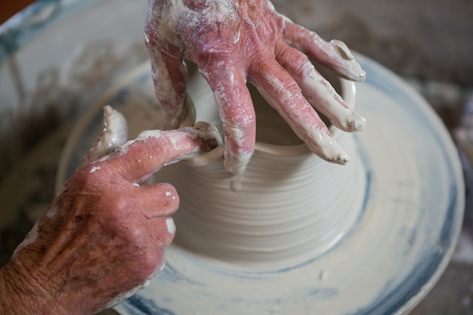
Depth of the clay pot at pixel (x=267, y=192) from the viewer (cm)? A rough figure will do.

approx. 61 cm

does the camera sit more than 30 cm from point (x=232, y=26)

yep

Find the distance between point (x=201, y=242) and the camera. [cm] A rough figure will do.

approx. 66 cm

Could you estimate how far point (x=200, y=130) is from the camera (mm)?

approx. 610 mm

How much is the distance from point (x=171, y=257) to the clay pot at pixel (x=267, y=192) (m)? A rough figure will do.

approx. 0.11 m

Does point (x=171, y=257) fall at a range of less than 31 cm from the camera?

nope

